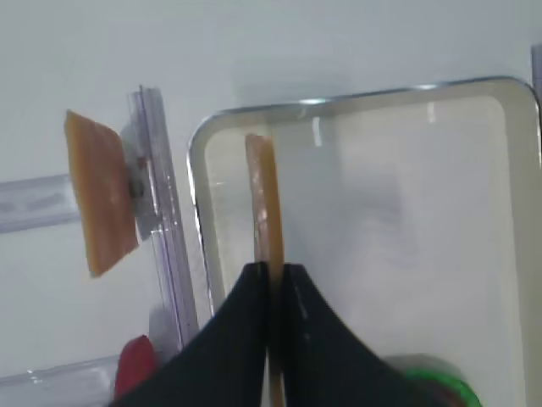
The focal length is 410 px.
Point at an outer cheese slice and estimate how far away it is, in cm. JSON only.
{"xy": [98, 170], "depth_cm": 22.0}
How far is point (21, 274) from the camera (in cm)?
29.4
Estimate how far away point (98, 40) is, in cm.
28.7
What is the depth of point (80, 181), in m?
0.200
